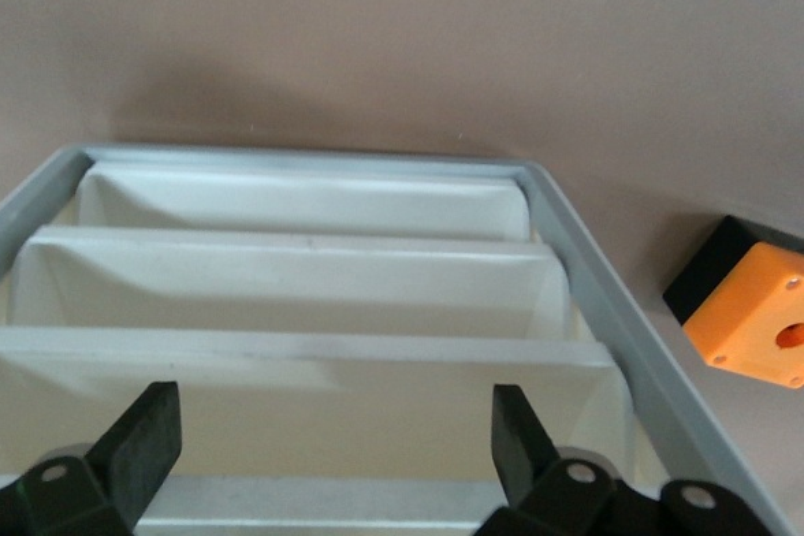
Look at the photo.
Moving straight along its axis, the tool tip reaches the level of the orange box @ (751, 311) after 144 millimeters.
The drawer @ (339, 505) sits 25 millimeters from the gripper's fingertips.
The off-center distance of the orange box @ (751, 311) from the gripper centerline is 233 millimeters right.
